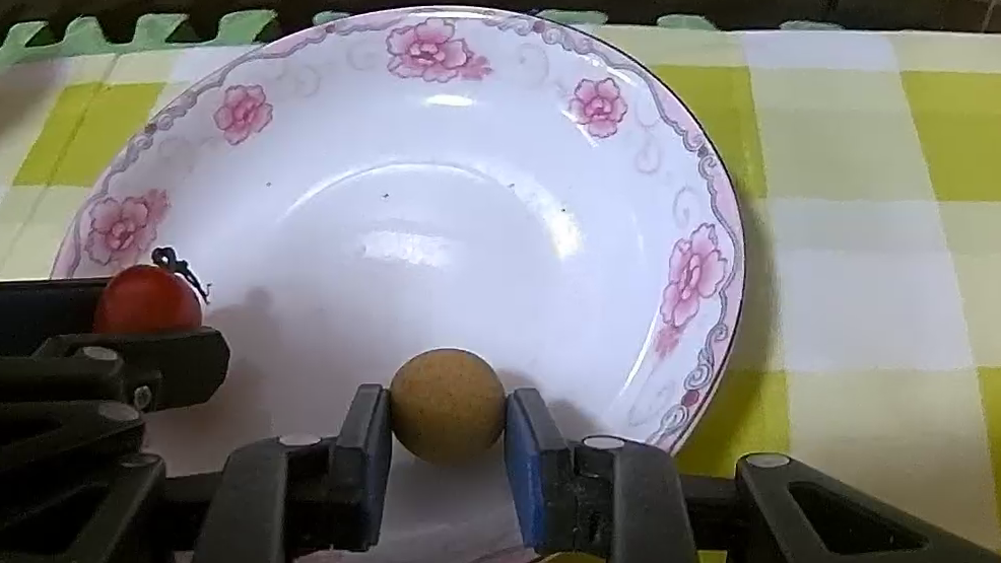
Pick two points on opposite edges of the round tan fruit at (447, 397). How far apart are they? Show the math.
True size ≈ 2.3 cm
Endpoints: (443, 348), (453, 465)
Size in the image = √((453 − 443)² + (465 − 348)²) = 117 px
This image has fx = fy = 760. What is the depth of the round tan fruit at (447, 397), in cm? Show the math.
Depth = focal length × true size / size in the image = 760 × 2.3 / 117 = 14.9 cm
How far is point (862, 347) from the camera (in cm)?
17.8
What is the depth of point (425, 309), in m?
0.203
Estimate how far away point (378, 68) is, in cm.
24.4
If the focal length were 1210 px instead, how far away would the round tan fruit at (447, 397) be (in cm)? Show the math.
Depth = focal length × true size / size in the image = 1210 × 2.3 / 117 = 23.8 cm
